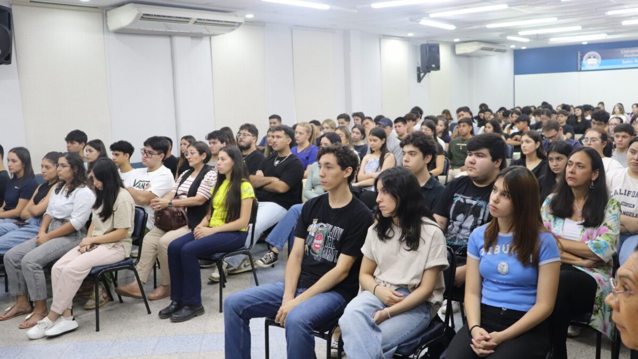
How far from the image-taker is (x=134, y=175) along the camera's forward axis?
16.1 feet

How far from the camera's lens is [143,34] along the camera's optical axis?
7.59m

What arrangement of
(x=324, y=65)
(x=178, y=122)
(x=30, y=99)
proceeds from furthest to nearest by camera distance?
1. (x=324, y=65)
2. (x=178, y=122)
3. (x=30, y=99)

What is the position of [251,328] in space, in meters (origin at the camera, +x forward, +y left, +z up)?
(3.71, 0.45, -1.00)

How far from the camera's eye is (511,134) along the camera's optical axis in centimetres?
884

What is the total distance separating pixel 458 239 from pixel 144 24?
552 cm

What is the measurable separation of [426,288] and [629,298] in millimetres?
1237

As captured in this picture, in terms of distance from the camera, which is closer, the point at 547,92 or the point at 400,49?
the point at 400,49

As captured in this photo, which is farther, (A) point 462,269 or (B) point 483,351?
(A) point 462,269

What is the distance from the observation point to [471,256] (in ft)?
7.87

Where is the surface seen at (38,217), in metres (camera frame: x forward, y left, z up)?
(4.64, 2.36, -0.32)

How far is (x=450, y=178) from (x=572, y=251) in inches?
151

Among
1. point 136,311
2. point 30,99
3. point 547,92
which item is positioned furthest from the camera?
point 547,92

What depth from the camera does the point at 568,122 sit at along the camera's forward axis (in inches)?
436

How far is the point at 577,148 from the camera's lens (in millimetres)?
3105

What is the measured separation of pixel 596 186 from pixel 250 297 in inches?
75.5

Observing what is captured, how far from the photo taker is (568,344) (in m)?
3.23

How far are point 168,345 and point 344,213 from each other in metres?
1.56

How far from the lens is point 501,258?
228cm

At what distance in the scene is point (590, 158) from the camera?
2.98 metres

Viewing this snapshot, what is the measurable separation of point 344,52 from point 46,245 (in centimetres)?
805

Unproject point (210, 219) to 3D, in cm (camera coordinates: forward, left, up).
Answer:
(420, 82, -31)

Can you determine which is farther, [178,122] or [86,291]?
[178,122]
